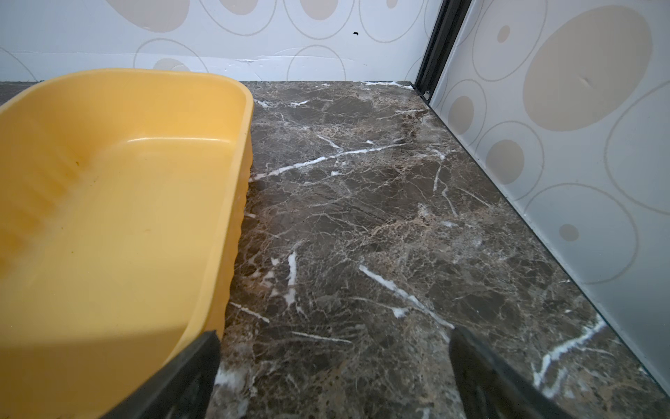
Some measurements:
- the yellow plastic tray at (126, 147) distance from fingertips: 26.5 cm
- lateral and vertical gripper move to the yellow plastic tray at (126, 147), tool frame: 20.1 cm to the left and 3.4 cm up
